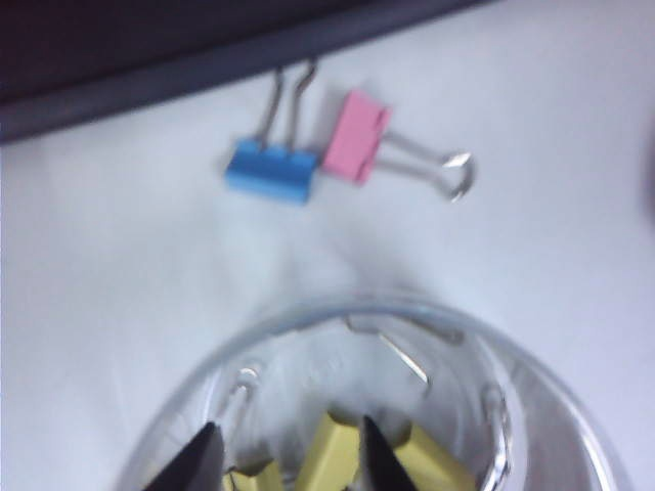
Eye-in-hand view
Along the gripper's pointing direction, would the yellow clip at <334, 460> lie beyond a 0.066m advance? no
